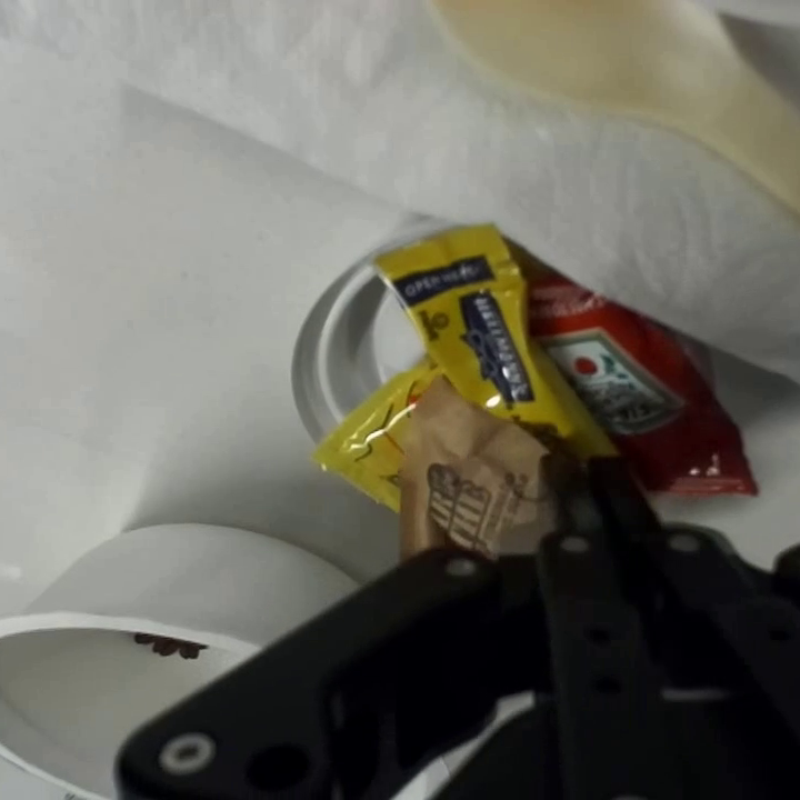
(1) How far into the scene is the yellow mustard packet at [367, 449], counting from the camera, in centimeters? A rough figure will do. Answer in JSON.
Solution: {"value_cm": 20}
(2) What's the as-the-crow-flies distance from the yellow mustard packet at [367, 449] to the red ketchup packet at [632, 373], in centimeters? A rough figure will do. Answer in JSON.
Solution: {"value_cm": 7}
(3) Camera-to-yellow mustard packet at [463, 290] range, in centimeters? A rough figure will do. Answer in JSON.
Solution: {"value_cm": 16}
